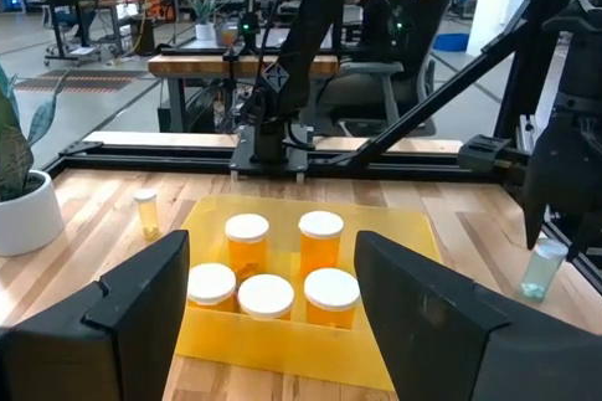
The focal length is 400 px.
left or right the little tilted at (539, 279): right
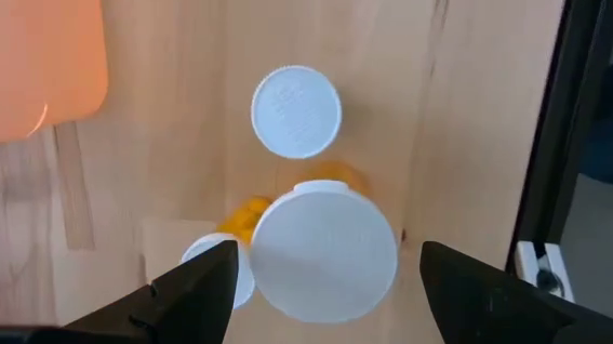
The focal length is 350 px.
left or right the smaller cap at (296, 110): left
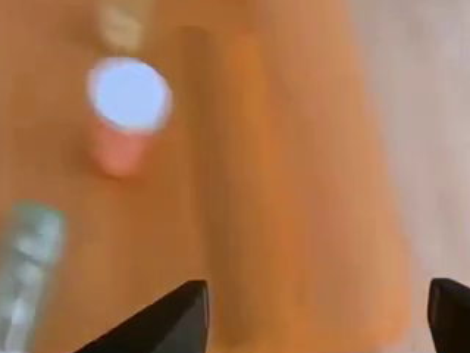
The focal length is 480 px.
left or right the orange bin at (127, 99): left
